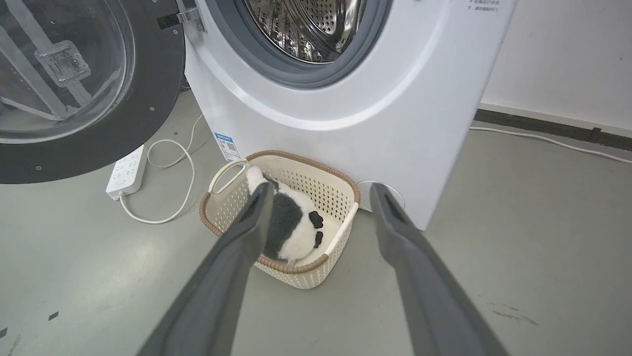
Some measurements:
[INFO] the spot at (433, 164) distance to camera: 39.8 centimetres
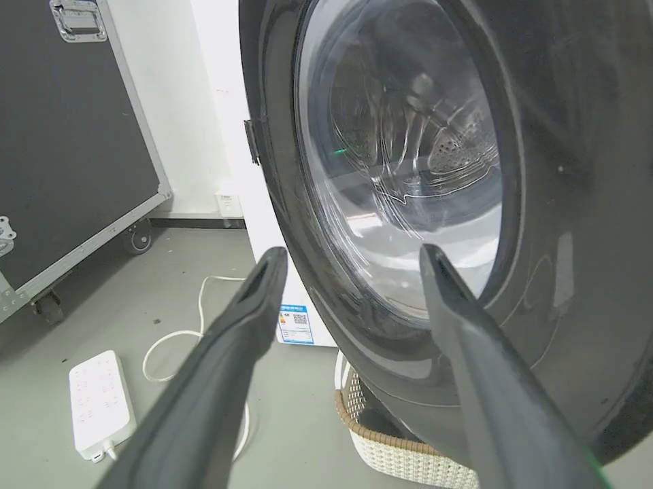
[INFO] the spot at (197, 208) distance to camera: 130.7 centimetres
